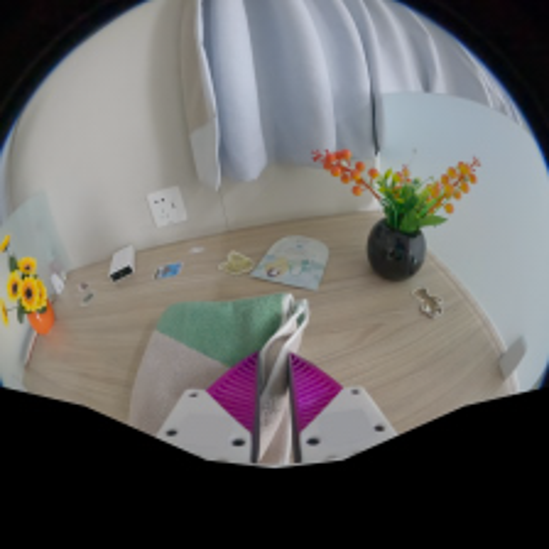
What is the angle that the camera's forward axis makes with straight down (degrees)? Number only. 51
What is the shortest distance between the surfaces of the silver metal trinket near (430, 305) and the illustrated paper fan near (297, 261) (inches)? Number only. 6
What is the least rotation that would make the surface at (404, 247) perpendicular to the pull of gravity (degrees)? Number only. 61
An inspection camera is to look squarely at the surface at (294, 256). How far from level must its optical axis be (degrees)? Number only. 89
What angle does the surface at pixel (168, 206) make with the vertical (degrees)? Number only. 2
